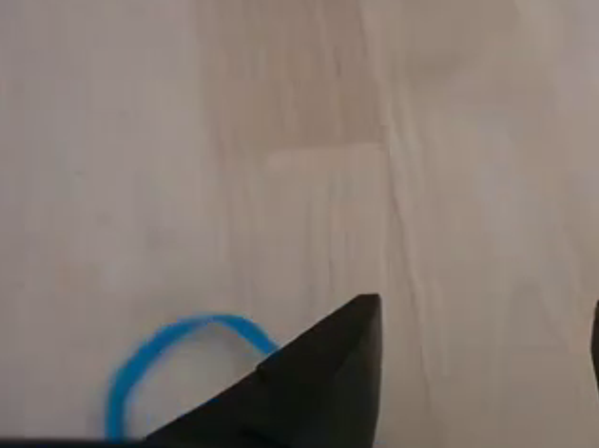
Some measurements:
Tell me how far into the scene the point at (x=18, y=298) sits, measured from the camera. Answer in cm. Digits only.
16.3
How much larger is the depth of the point at (x=124, y=130) than that of the point at (x=449, y=437), in cm? Digits only.
2.3
distance from the point at (x=407, y=169) to the point at (x=82, y=382), in cm? Digits only.
9.6
Does the gap between the lens and the point at (x=407, y=169) exceed 30 centimeters?
no
depth check: the point at (x=82, y=382) beyond the point at (x=210, y=27)?
no
